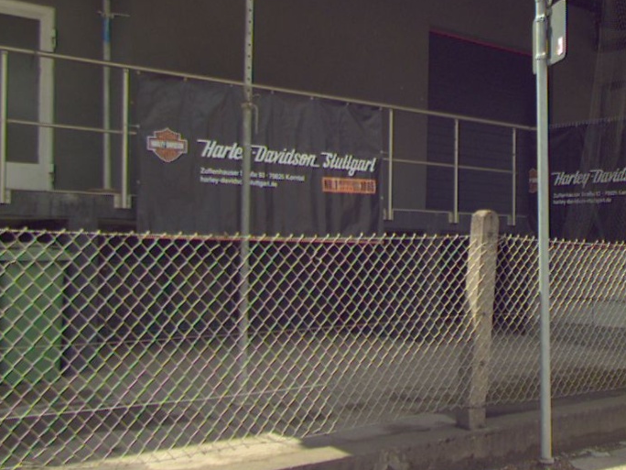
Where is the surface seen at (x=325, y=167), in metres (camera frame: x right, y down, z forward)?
(0.14, -0.65, 9.12)

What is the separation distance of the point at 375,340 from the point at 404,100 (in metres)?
3.50

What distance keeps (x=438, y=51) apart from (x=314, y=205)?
186 inches

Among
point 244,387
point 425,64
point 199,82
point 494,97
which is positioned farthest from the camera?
point 494,97

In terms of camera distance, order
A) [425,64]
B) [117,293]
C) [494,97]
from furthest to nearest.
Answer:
[494,97] > [425,64] > [117,293]

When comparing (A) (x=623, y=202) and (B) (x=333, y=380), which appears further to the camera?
(A) (x=623, y=202)

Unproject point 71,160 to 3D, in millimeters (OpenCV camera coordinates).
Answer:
(-2512, -748, 9901)

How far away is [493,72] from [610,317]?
4798 millimetres

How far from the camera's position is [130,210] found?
797 cm

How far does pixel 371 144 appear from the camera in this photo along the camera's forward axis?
9459 mm

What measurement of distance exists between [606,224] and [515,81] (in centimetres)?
432

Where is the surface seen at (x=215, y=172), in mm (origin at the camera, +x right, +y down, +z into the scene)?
(-861, -538, 8342)

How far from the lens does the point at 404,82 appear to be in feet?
39.3

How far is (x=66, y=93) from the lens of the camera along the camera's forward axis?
9.85 meters

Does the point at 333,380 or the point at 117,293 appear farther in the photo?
the point at 117,293

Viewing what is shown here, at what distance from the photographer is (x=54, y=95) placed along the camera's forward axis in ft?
32.1

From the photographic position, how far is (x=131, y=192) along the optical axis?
313 inches

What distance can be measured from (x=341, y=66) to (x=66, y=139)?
3.49 m

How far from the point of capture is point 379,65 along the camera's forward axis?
461 inches

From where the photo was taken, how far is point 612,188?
999 cm

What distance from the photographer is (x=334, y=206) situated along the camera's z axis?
9146 mm

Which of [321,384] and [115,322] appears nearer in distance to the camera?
[321,384]

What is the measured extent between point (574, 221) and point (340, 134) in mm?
2900
